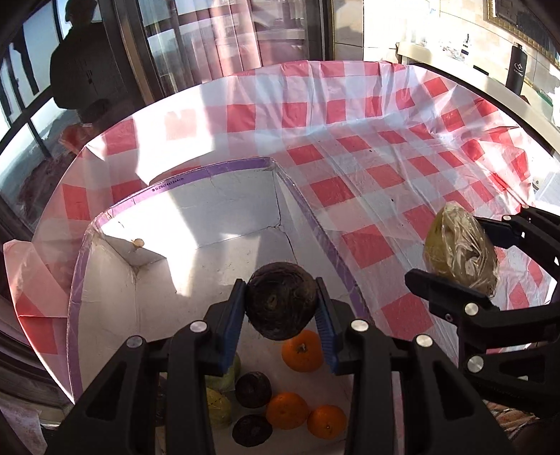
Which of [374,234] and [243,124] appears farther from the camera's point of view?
[243,124]

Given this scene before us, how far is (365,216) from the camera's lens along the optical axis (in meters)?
0.312

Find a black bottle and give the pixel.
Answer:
(517, 67)

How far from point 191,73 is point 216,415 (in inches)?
28.23

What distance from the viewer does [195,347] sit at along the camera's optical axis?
0.066 m

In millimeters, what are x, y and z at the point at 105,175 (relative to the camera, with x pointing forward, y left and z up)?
(283, 299, 92)

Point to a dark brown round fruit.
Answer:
(281, 303)

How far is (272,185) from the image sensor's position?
249mm

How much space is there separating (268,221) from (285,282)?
195mm

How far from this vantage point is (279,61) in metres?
0.560

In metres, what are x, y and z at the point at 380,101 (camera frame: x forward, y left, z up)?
(0.446, -0.251, 0.316)

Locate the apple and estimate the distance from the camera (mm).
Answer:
[460,246], 90 mm

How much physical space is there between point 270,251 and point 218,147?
0.231 meters

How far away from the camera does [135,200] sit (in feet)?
0.713

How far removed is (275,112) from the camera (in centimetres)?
39.1

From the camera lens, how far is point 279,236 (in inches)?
11.84

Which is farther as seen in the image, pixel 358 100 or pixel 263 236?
pixel 358 100

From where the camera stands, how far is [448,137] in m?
0.421

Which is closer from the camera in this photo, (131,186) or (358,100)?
(131,186)

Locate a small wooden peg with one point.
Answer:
[138,243]

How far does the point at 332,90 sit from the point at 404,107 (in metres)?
0.229
